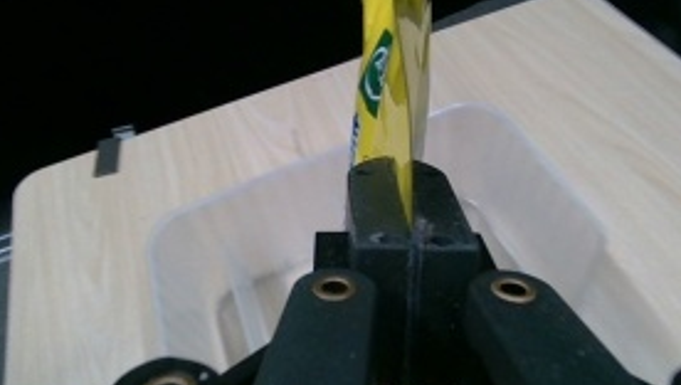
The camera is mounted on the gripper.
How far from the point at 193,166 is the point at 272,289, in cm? about 14.8 cm
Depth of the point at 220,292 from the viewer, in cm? about 38.5 cm
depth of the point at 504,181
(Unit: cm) about 36.7 cm
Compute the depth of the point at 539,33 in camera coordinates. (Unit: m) about 0.520 m
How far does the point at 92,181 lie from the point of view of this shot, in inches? about 18.7 in
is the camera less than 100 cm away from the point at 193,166 yes
